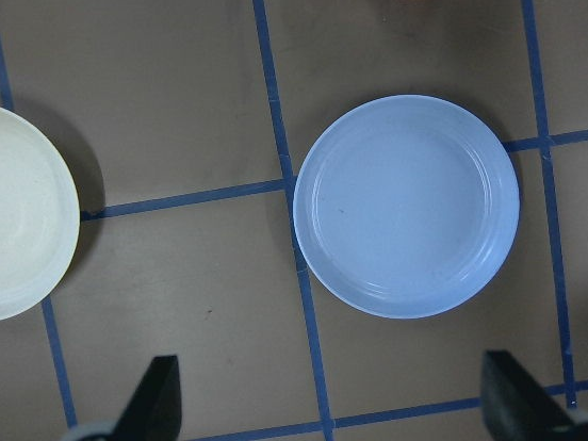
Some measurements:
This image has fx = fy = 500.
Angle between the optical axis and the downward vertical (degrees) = 9
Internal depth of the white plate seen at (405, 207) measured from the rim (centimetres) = 1.5
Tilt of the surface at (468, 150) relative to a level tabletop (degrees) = 24
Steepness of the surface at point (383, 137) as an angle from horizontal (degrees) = 12
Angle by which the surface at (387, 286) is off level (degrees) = 12
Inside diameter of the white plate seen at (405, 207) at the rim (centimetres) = 18.9
